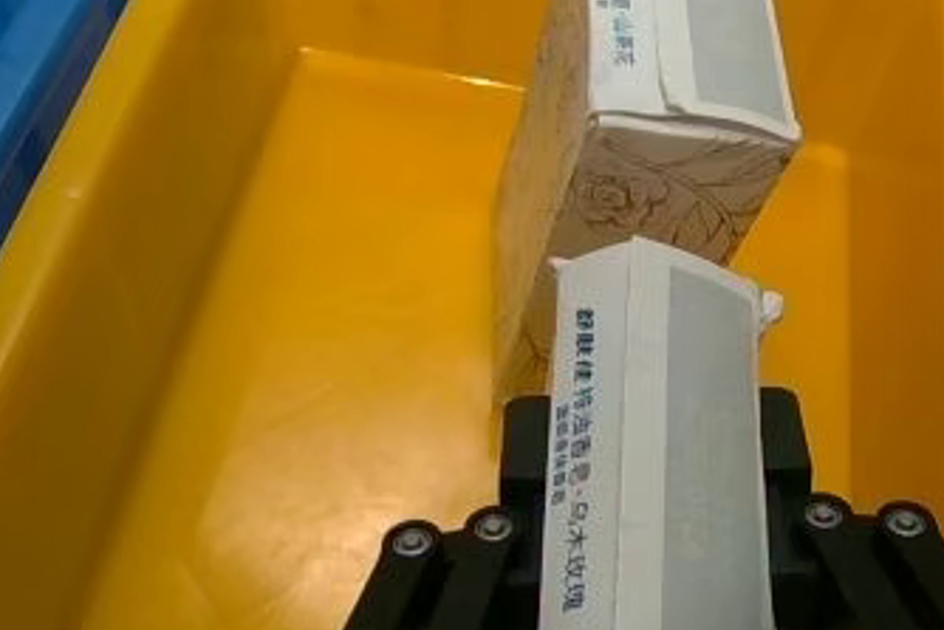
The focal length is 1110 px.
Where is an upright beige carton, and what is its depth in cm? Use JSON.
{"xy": [651, 425], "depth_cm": 15.0}
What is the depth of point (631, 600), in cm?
13.6
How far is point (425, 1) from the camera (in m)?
0.281
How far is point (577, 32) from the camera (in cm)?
18.8
